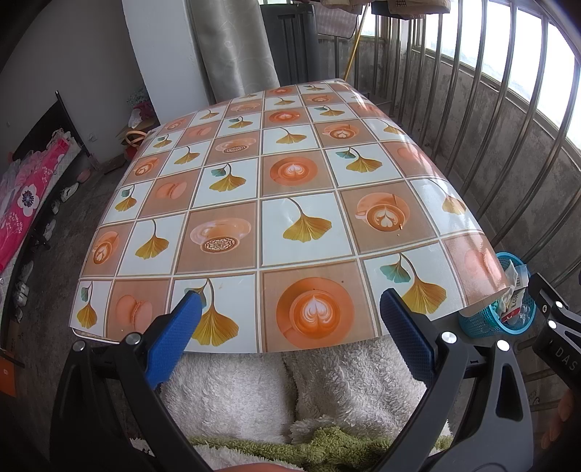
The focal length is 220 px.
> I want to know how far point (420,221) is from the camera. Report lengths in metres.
Approx. 0.225m
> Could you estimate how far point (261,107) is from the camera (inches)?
Approx. 18.8in
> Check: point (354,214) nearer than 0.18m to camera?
No
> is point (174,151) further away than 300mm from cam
Yes
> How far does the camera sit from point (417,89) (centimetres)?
Approx. 95.8cm
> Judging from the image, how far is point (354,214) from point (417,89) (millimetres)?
Approx. 1269mm
